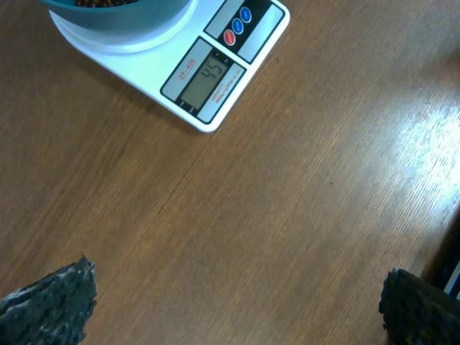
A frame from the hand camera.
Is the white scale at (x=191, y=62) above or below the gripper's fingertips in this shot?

In the shot, the white scale at (x=191, y=62) is above the gripper's fingertips.

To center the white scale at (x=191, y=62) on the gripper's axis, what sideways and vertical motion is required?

The gripper should go 5.0 centimeters to the left and 3.6 centimeters up.

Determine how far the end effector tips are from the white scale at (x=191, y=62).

Distance is 24.8 centimeters.

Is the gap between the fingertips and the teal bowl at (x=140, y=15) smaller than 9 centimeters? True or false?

false

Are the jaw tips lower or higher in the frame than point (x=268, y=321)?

In the frame, the jaw tips appear higher than point (x=268, y=321).

